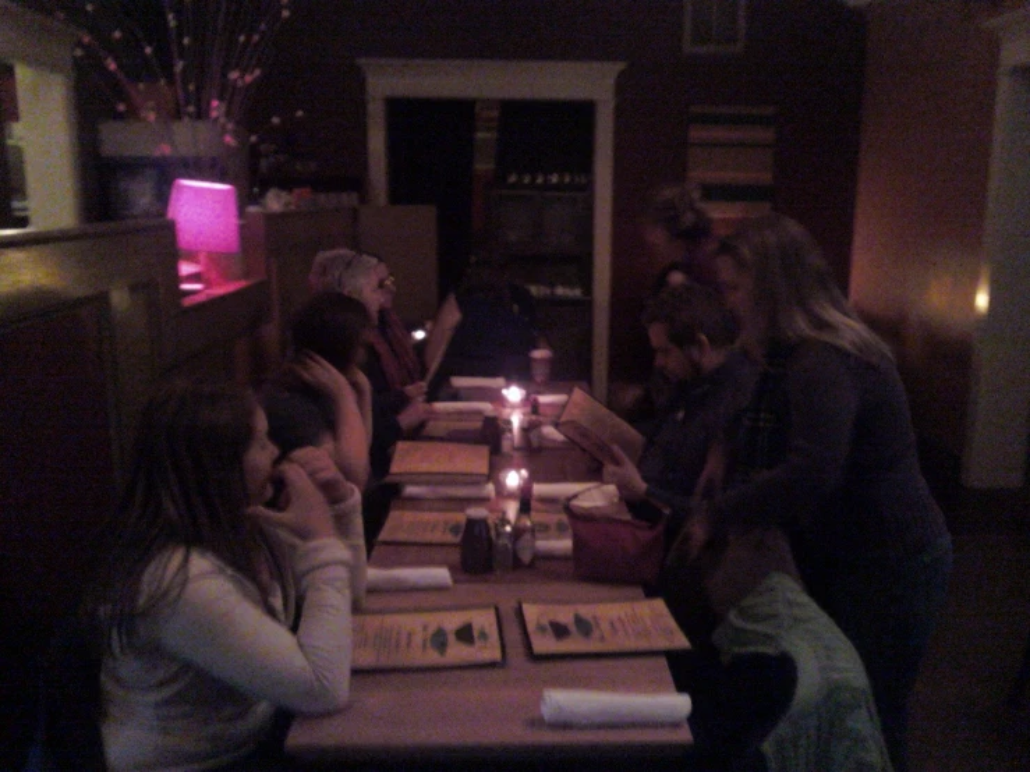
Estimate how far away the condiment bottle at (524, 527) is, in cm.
208.0
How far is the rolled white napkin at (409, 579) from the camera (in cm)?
196.5
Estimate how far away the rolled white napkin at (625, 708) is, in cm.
145.5
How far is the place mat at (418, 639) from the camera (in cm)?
171.5
